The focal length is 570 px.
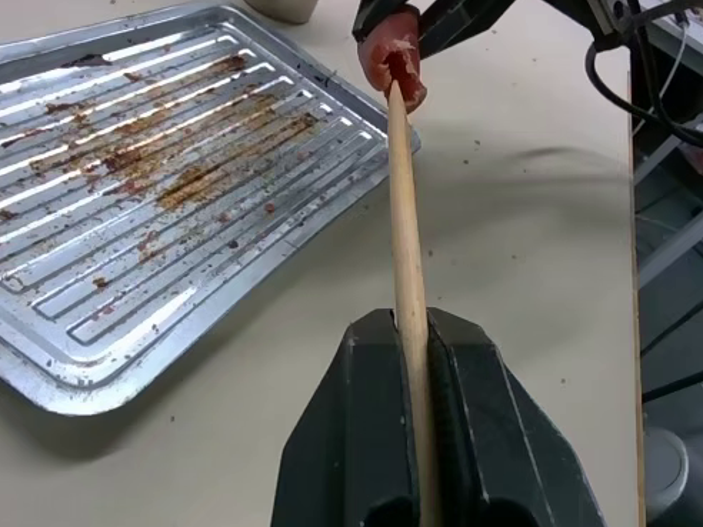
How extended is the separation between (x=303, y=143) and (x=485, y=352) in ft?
0.69

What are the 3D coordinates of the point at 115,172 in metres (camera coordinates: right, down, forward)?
(-0.089, -0.034, 0.213)

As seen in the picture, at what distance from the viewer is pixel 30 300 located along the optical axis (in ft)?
0.55

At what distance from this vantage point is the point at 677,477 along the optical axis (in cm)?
36.5

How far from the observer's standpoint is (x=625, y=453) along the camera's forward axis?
228mm

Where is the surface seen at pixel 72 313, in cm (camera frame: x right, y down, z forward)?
(-8.4, 1.5, 16.9)

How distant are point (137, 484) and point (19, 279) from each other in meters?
0.07

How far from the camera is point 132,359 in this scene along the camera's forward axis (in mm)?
159

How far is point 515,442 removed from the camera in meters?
0.06

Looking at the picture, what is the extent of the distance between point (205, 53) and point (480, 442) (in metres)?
0.27

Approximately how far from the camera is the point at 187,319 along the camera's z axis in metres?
0.18

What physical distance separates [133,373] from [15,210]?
76 millimetres

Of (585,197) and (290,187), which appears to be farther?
(585,197)

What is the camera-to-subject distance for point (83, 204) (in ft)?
0.65

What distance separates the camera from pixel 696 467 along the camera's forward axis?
376 millimetres

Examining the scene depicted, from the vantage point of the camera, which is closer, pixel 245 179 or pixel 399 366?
pixel 399 366

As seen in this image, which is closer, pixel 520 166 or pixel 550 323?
pixel 550 323

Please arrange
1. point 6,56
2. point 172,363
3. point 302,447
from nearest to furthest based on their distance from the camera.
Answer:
point 302,447 → point 172,363 → point 6,56

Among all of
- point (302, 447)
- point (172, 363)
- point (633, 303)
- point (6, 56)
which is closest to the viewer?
point (302, 447)

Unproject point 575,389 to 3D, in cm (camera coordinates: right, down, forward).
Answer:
(9.8, 5.6, 24.4)

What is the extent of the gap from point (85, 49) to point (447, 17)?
0.509 ft

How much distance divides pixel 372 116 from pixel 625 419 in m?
0.19

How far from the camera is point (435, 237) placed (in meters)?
0.28
